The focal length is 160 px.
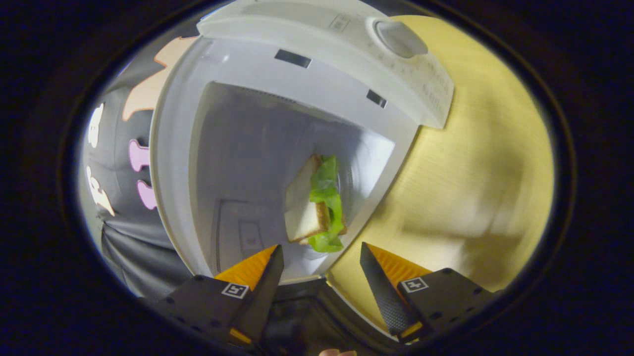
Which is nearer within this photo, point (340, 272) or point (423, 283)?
point (423, 283)

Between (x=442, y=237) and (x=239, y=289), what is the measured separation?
0.20 metres

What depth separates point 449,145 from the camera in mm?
132

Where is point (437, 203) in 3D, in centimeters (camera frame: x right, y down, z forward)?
(13.5, 2.9, 14.2)

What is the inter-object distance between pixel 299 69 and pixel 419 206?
0.20 metres

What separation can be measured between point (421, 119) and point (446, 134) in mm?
42

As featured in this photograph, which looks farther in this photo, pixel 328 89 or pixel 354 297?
pixel 354 297

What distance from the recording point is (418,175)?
0.17 meters

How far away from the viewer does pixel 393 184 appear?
19.8 centimetres

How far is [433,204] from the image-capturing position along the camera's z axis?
0.15 m

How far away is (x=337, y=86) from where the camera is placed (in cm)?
9.6

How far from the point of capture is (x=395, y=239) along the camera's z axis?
0.593 ft

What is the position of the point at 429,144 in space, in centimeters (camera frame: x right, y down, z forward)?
(13.6, -5.2, 15.6)

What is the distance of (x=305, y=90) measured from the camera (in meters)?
0.09

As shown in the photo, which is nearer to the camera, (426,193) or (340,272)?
(426,193)

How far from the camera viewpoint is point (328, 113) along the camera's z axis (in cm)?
11.5

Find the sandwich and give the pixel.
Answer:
(314, 205)

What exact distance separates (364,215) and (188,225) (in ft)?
0.68
